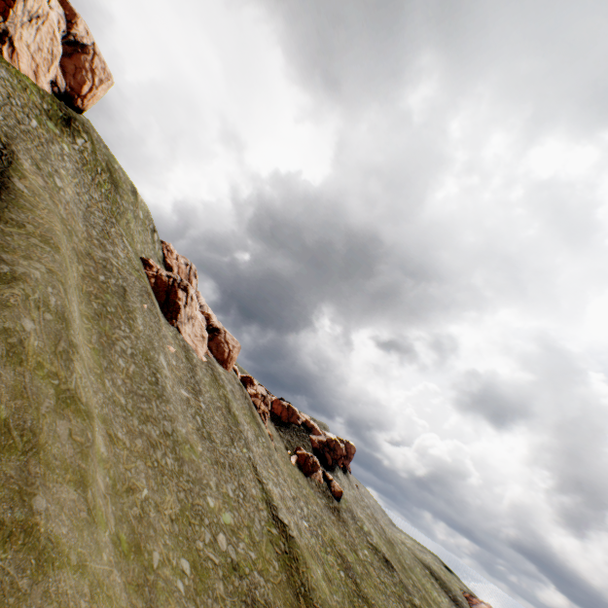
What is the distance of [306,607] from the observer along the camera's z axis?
3036 cm

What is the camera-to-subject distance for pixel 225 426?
40.8 meters

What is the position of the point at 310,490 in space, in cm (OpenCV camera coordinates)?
(116, 3564, 5947)

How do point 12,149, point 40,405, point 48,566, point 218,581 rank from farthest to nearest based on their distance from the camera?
1. point 12,149
2. point 218,581
3. point 40,405
4. point 48,566

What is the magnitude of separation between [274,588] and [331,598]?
11.6 m

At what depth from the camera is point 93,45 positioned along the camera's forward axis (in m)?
44.7

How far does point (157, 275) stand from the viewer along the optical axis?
155 feet

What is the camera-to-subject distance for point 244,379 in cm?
6575

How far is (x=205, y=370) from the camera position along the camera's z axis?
47536mm

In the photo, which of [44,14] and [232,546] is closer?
[232,546]

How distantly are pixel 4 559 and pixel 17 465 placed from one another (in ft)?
10.2

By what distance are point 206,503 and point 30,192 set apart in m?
29.5

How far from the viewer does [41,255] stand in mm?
18681

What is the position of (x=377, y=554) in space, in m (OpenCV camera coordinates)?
(14.40, 49.17, 61.40)

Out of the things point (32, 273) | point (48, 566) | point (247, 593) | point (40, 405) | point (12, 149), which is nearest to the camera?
point (48, 566)

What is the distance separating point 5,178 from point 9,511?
930 inches

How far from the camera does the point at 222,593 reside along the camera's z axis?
900 inches

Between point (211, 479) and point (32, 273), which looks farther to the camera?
point (211, 479)

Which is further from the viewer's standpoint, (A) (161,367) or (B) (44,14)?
(B) (44,14)

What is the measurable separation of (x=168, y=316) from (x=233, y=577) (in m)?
32.8

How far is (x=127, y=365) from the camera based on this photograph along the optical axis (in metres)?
27.7

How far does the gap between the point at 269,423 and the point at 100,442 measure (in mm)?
54267

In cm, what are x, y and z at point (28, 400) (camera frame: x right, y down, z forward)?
(-1161, 405, 1302)
